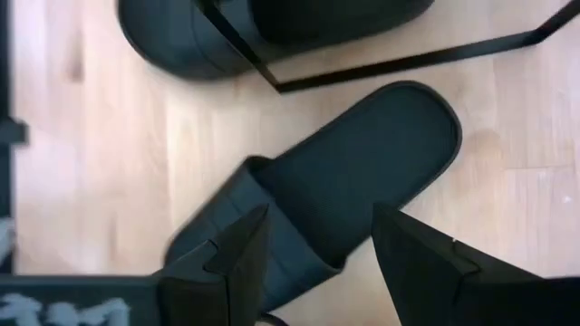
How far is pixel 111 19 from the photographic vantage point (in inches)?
11.81

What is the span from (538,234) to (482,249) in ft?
0.134

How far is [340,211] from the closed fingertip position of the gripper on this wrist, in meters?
0.108

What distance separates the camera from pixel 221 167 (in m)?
0.267

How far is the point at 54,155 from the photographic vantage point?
1.012 feet

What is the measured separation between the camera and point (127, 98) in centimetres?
29.2

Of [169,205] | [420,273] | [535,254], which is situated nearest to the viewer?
[420,273]

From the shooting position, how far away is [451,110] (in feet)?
0.691

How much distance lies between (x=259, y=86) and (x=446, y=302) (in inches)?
9.15

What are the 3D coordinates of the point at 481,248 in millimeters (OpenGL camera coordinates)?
(145, -65, -222)

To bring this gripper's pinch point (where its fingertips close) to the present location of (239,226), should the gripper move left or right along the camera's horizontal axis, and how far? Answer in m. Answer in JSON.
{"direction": "left", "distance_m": 0.025}

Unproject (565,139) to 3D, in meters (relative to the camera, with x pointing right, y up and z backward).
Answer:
(0.202, 0.018, -0.214)

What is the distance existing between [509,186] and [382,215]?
0.614ft

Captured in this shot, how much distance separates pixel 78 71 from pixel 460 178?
38.3 cm

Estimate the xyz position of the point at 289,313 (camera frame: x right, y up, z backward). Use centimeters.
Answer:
(-0.2, -12.8, -25.0)

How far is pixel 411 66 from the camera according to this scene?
236 millimetres

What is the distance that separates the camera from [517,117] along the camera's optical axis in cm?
22.1

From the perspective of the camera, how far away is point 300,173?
22.1cm

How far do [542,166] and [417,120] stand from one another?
0.104m

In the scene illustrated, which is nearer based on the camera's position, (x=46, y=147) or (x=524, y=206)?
(x=524, y=206)

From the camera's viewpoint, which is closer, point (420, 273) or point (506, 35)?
point (420, 273)

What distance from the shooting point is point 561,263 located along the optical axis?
0.212 meters

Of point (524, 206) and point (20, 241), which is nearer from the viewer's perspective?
point (524, 206)

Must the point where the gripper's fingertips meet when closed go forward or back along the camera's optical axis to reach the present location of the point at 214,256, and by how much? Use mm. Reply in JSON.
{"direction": "back", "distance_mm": 45}

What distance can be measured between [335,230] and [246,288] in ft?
0.486

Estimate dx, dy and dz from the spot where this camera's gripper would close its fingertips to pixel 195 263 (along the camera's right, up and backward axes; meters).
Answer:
(-0.031, -0.002, 0.048)

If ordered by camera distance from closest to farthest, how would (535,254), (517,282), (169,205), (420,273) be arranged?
(517,282) → (420,273) → (535,254) → (169,205)
